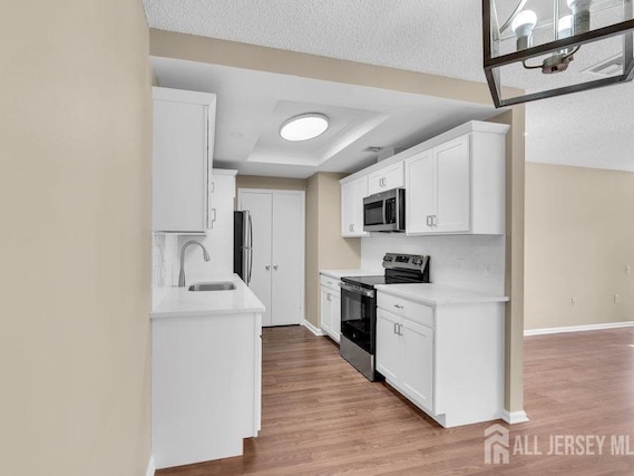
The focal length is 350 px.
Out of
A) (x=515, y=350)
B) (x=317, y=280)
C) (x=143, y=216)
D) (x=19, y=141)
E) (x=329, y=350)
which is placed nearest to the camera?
(x=19, y=141)

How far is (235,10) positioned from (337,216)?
352 cm

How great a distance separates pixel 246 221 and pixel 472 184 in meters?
2.63

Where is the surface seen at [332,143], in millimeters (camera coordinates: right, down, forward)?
(180, -1118, 4135)

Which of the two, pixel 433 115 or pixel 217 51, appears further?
pixel 433 115

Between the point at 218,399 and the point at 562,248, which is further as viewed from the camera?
the point at 562,248

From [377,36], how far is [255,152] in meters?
2.65

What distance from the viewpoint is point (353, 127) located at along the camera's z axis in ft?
11.8

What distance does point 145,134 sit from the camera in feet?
5.80

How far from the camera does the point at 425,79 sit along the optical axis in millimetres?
2473

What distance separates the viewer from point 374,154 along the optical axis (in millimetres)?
4181

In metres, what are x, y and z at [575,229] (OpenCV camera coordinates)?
(3.89, -0.13, 5.42)

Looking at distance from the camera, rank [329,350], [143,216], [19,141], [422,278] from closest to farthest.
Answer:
[19,141] < [143,216] < [422,278] < [329,350]

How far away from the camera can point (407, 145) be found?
3813mm

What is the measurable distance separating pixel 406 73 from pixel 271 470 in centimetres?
267

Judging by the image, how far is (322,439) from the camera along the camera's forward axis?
236 centimetres

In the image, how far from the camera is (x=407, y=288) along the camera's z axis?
317cm

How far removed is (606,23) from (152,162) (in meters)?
2.58

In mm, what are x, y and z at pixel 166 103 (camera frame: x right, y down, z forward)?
(-885, -792, 2023)

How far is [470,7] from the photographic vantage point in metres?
1.76

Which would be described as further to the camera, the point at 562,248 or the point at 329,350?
the point at 562,248

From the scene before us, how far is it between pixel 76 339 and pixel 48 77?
56cm

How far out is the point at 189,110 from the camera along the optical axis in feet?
6.77
